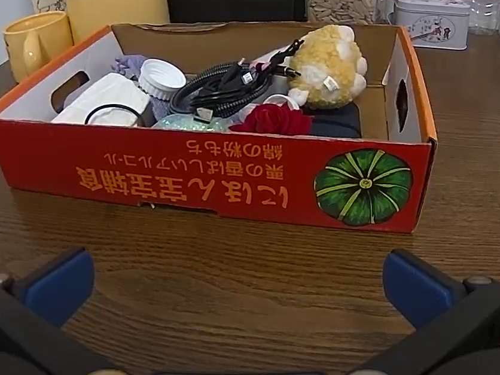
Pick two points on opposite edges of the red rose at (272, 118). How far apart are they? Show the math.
Real size ~ 4.4 cm
Endpoints: (245, 117), (312, 121)
Size in the image = sqrt((312 - 245)**2 + (121 - 117)**2) = 67 px
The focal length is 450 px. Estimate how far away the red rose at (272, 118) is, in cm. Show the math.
Depth = focal length * real size / size in the image = 450 * 4.4 / 67 = 29.6 cm
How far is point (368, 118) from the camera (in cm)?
40.2
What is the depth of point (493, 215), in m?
0.277
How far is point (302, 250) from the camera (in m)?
0.269
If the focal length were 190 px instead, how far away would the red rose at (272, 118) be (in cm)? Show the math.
Depth = focal length * real size / size in the image = 190 * 4.4 / 67 = 12.5 cm
